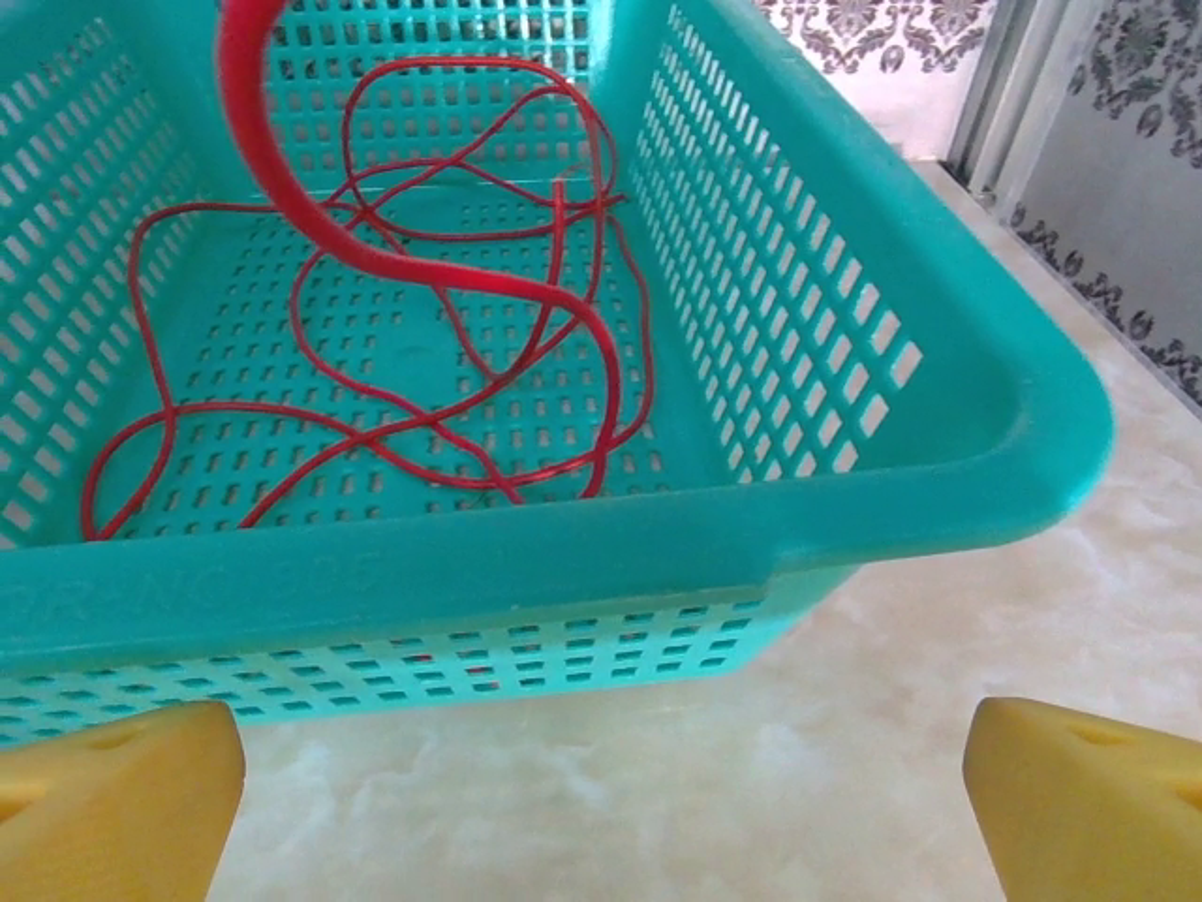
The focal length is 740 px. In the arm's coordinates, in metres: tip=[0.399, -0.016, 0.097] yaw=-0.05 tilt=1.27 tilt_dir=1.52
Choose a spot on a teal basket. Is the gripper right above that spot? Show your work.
Teal basket: pixel (870, 403)
Where the gripper would land: below the picture
Gap right in the picture: about 0.056 m
Gap up in the picture: about 0.077 m
Picture right, in the arm's axes = (cos(yaw), sin(yaw)) = (cos(-0.05), sin(-0.05)) = (0.999, -0.050)
Picture up, in the arm's axes = (-sin(yaw), cos(yaw)) = (0.050, 0.999)
Move = gap right * picture right + gap up * picture up = 0.056 * (0.999, -0.050) + 0.077 * (0.050, 0.999) = (0.060, 0.074) m
Target = tip + move = (0.399, -0.016) + (0.060, 0.074) = (0.459, 0.058) m
Length of the move = sqrt(0.060^2 + 0.074^2) = 0.095 m
Lined up (within 0.02 m)? 0.095 >= 0.02, so no
